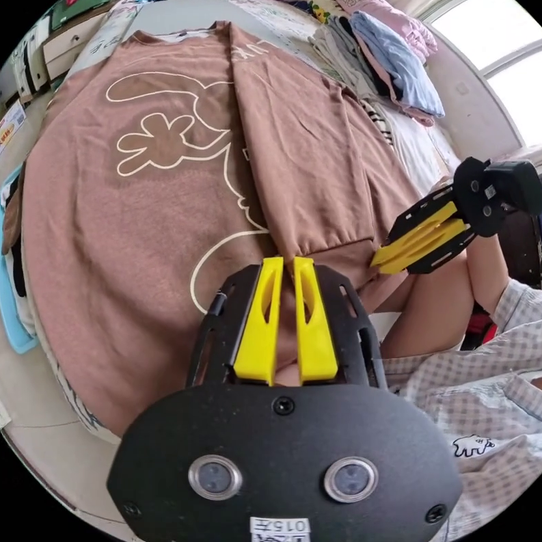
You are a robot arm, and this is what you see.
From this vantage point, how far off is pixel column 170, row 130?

Approximately 19.4 cm

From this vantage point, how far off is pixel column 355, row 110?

Approximately 35.0 cm

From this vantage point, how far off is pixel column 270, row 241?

Approximately 21.7 cm

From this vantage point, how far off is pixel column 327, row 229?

Approximately 24.6 cm

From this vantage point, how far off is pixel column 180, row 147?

Approximately 19.7 cm

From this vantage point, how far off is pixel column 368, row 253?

Approximately 26.6 cm

